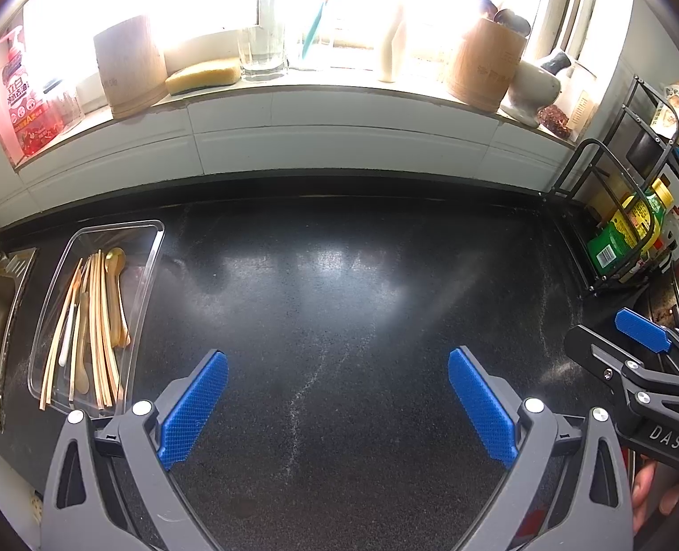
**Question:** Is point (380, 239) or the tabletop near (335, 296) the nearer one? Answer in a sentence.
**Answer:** The tabletop near (335, 296) is closer to the camera.

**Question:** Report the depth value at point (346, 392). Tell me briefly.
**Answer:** 26.6 cm, roughly.

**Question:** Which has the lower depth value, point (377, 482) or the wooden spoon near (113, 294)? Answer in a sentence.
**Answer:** I'd say point (377, 482).

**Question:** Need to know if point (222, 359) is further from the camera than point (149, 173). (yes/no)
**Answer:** No.

